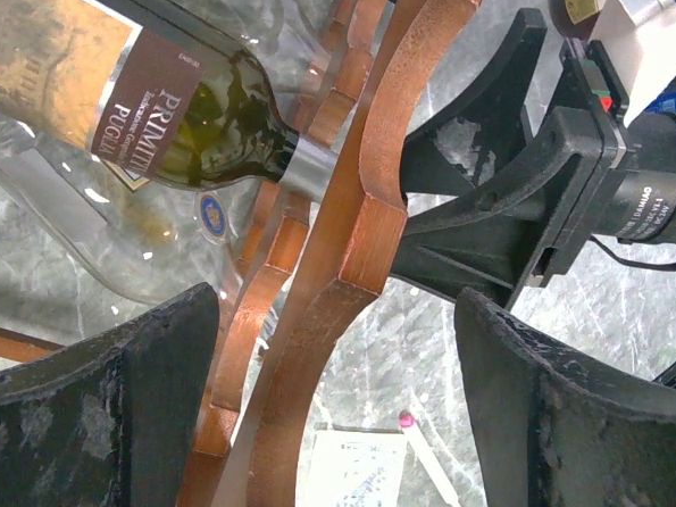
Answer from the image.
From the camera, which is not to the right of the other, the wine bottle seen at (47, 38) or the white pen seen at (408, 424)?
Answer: The wine bottle
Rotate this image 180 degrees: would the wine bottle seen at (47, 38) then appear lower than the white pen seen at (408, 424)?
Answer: Yes
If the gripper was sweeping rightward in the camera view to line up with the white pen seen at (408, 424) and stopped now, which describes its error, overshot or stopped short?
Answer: Stopped short
